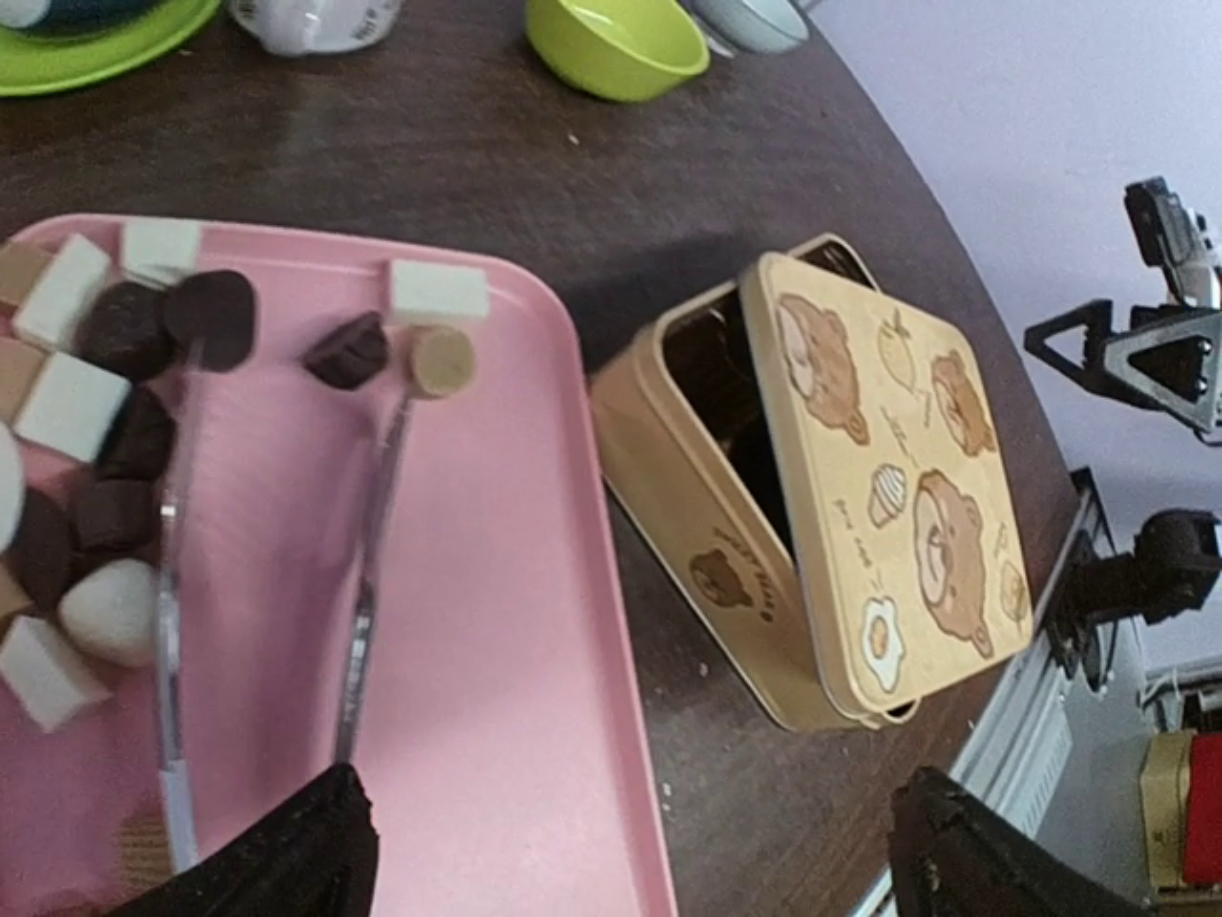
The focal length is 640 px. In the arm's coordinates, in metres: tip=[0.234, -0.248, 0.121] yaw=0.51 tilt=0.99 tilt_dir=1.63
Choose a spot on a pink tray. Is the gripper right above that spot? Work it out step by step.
Pink tray: at (503, 759)
Spot straight below the gripper: (436, 772)
Error right in the image ≈ 0.023 m
Error up in the image ≈ 0.006 m
Image right, in the arm's axes = (cos(yaw), sin(yaw)) = (cos(0.51), sin(0.51)) = (0.873, 0.488)
Image up, in the arm's axes = (-sin(yaw), cos(yaw)) = (-0.488, 0.873)
Move = error right × image right + error up × image up = 0.023 × (0.873, 0.488) + 0.006 × (-0.488, 0.873) = (0.017, 0.016) m
New position = tip + move = (0.234, -0.248) + (0.017, 0.016) = (0.251, -0.232) m
Length of the move = √(0.017² + 0.016²) = 0.023 m
Lined up (within 0.02 m)? 0.023 ≥ 0.02, so no
